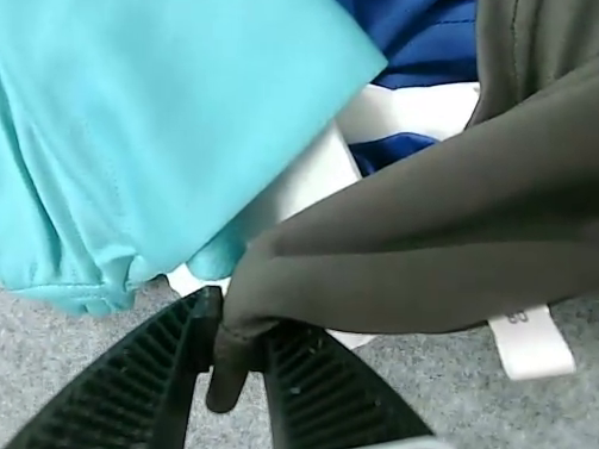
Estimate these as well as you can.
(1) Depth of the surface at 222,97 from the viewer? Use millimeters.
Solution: 124 mm or so.
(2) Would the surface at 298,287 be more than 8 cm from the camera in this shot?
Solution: yes
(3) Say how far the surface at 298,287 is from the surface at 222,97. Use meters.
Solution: Just about 0.047 m.
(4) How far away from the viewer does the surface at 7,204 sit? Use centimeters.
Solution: Roughly 15.6 cm.
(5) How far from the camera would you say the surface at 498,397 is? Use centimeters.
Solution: It's about 18.5 cm away.
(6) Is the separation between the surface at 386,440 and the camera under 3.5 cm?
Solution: no
